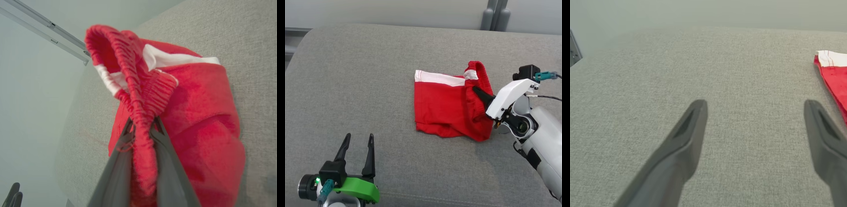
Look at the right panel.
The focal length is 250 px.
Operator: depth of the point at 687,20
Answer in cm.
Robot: Somewhere near 80.0 centimetres.
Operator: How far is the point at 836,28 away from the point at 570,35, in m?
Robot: Just about 0.896 metres.
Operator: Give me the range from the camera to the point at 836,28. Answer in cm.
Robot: I'd say 71.5 centimetres.
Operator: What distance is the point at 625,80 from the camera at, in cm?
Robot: I'd say 34.4 centimetres.
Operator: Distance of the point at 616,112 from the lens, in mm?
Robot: I'd say 292 millimetres.
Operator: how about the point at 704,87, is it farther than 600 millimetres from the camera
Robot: no
